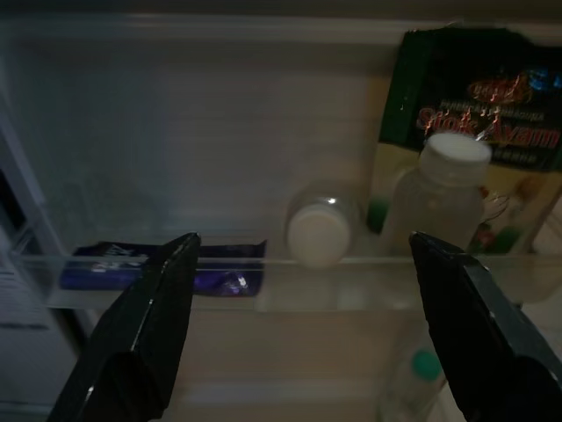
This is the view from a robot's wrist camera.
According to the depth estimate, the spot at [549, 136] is 25.9 centimetres from the camera.
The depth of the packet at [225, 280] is 24.9 centimetres.
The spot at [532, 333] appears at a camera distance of 6.6 centimetres.
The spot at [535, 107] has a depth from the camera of 25.4 centimetres.
